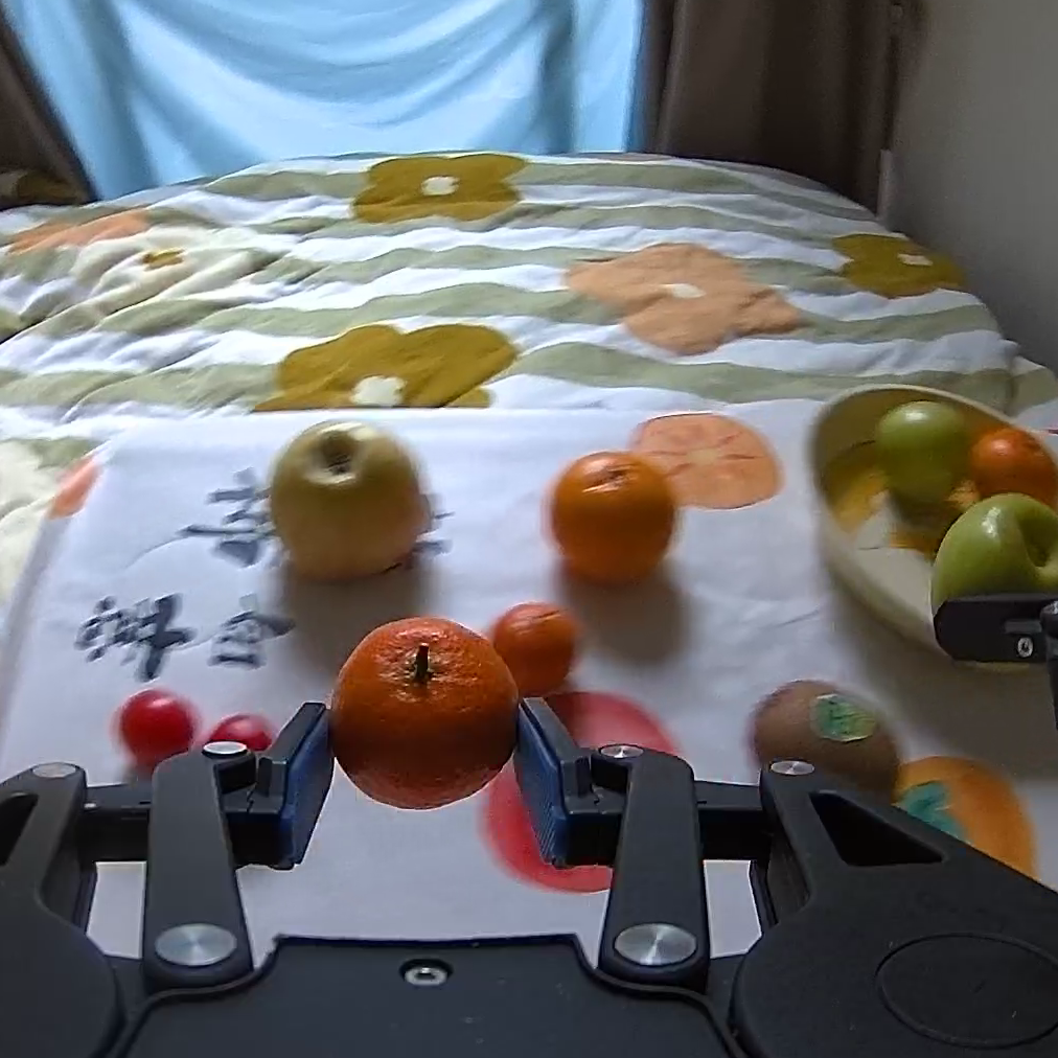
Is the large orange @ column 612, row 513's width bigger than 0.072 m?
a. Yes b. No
b
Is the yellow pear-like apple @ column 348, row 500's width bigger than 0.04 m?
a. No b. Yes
b
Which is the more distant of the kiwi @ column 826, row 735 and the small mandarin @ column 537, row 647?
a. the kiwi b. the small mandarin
b
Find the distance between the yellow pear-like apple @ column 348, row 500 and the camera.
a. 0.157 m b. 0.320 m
b
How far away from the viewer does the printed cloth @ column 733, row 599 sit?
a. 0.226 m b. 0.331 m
b
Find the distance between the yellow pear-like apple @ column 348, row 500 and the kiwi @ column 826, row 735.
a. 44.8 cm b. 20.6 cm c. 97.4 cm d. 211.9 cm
b
